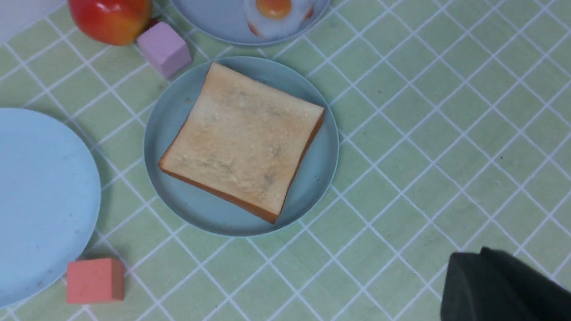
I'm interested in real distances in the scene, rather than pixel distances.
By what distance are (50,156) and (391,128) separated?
35.0 centimetres

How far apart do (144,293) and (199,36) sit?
288mm

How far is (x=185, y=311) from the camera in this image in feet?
1.37

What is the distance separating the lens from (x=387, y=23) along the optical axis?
56.0cm

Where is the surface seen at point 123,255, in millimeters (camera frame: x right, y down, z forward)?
(-152, 90, 435)

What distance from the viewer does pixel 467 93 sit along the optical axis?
52.7 centimetres

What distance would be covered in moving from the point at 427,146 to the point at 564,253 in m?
0.17

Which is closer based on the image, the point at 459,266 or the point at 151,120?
the point at 459,266

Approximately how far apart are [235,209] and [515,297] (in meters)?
0.38

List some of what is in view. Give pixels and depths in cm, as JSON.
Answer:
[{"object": "toast", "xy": [243, 140], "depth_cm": 43.8}]

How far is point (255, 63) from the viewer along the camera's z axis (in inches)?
20.15

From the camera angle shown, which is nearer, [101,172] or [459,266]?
[459,266]

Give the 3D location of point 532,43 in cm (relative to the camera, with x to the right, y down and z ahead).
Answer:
(30.2, -14.4, 55.9)

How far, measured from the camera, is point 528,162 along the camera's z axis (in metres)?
0.50

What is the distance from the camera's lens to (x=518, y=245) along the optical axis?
45.7 cm

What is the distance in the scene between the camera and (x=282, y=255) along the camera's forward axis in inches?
17.42

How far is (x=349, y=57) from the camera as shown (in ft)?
1.77
